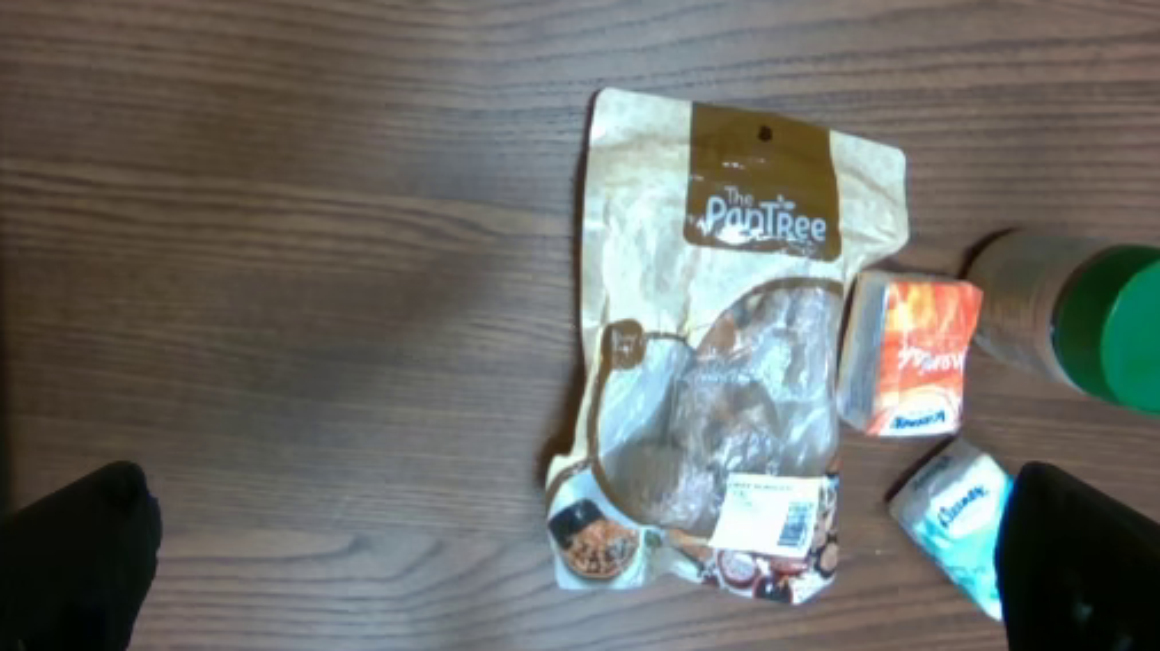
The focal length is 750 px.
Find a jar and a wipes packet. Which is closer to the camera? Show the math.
Jar: pixel (1110, 315), depth ≈ 28.6 cm
Wipes packet: pixel (947, 507), depth ≈ 35.6 cm
Depths: 28.6 < 35.6
Closer: jar
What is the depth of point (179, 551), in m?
0.34
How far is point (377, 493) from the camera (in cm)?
34.7
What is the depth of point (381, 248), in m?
0.33
